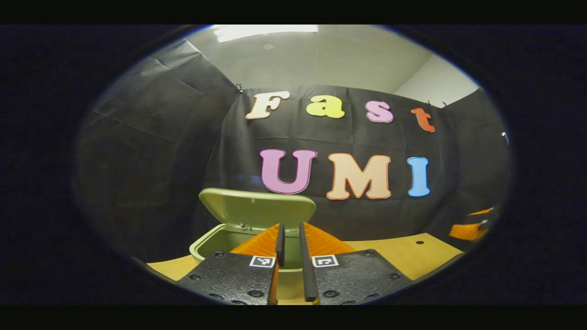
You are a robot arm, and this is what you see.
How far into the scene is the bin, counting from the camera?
~22.3 cm.
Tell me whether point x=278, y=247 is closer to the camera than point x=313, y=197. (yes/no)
Yes.
